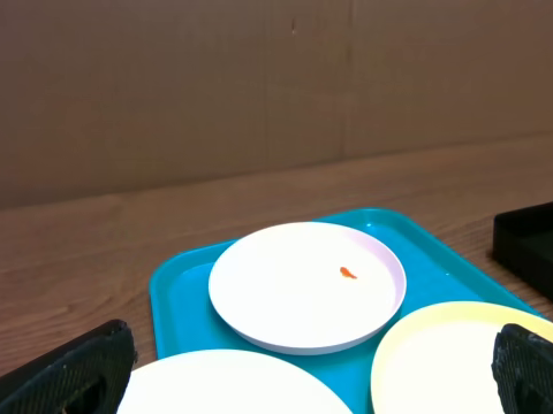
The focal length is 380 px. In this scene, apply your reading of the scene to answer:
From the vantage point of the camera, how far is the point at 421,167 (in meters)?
0.637

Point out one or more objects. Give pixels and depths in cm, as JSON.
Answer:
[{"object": "brown cardboard wall", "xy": [288, 93], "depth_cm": 59.6}, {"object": "yellow-green plate", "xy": [449, 362], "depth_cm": 27.6}]

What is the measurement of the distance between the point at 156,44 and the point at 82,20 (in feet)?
0.282

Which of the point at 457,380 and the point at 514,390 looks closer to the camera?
the point at 514,390

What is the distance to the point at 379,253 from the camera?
15.36 inches

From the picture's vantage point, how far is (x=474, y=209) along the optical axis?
1.626 feet

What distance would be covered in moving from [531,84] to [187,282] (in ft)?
2.528

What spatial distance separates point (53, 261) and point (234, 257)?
8.36 inches

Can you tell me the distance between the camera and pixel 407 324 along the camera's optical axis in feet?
0.967

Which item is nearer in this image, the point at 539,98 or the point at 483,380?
the point at 483,380

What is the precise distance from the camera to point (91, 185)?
23.10 inches

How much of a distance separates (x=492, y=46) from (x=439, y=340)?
0.607m

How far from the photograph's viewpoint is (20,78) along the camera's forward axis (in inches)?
19.68

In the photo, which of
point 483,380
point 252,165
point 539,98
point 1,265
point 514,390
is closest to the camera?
point 514,390

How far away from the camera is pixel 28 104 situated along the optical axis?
1.691ft

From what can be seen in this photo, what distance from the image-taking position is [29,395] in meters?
0.066

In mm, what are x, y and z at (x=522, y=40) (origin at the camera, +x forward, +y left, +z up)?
(664, -468, 318)

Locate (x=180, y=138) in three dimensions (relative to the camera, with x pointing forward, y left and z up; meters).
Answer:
(0.587, 0.145, 0.104)
